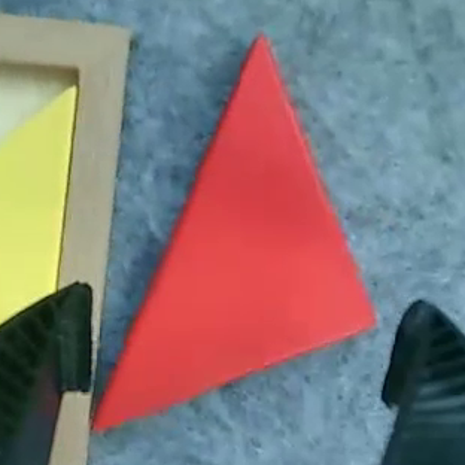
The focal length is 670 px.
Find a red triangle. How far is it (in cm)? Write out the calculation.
Pixel: (255, 288)
Opposite edges: (174, 231), (373, 315)
Apparent size = √((373 − 174)² + (315 − 231)²) = 216 px
True size ≈ 4.7 cm
Depth = focal length × true size / apparent size = 670 × 4.7 / 216 = 14.6 cm
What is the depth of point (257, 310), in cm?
14.8
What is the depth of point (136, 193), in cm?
15.7
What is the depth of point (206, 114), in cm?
15.5
